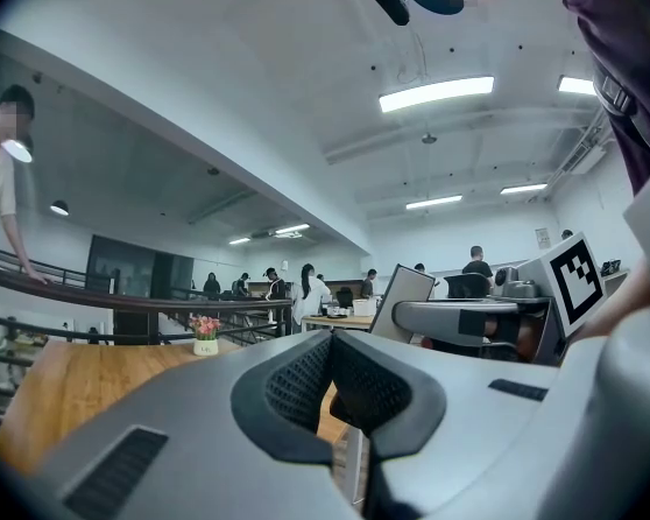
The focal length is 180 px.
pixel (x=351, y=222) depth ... 4108 millimeters
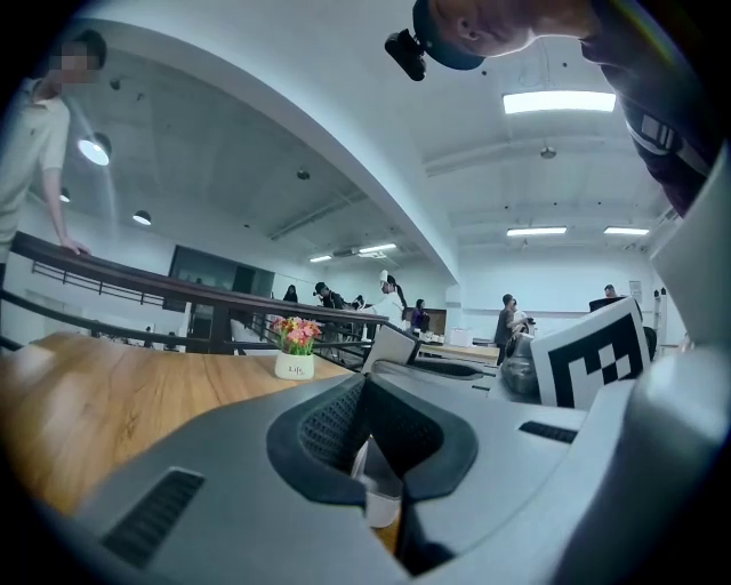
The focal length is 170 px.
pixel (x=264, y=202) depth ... 3785 millimeters
